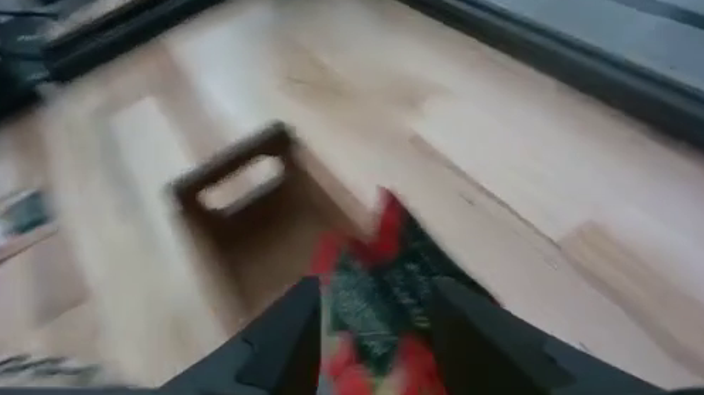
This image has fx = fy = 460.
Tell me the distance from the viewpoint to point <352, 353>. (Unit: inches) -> 6.4 inches
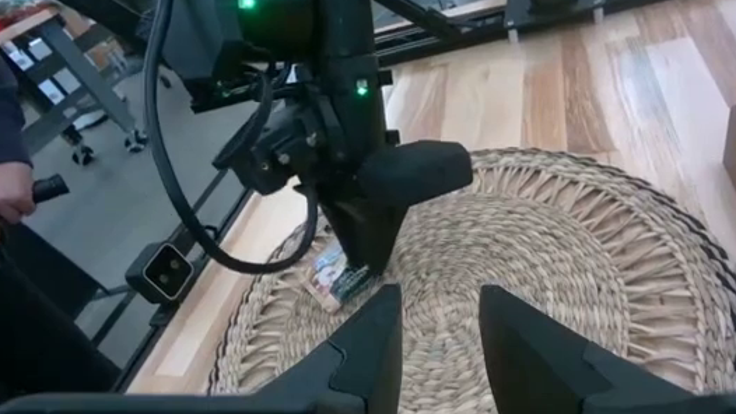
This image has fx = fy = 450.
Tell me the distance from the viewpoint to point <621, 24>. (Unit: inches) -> 21.4 inches
